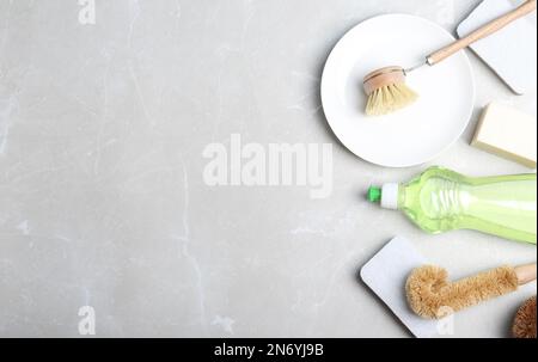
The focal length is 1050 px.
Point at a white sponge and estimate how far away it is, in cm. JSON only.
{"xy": [393, 283], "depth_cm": 140.4}
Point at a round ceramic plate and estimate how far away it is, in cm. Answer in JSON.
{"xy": [427, 81], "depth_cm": 140.7}
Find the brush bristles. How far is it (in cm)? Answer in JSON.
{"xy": [457, 293], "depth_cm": 136.9}
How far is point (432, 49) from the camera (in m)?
1.407
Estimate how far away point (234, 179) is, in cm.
143.9
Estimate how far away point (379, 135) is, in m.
1.405
